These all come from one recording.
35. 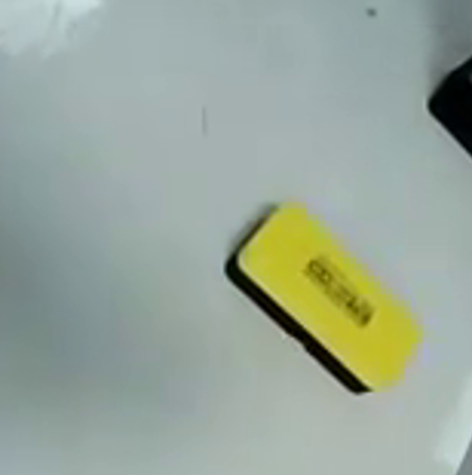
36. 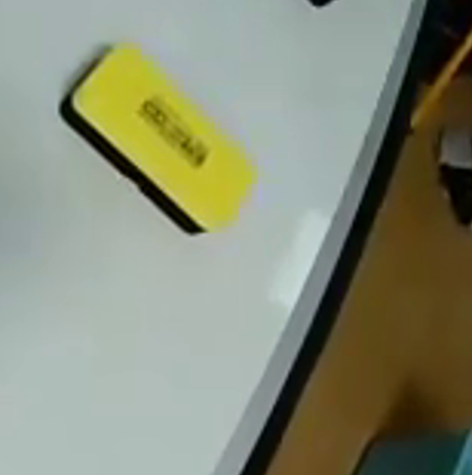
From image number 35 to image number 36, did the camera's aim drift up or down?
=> down
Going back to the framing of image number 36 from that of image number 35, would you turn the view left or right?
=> right
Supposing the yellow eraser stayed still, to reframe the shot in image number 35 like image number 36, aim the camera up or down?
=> down
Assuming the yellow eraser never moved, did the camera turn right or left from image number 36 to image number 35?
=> left
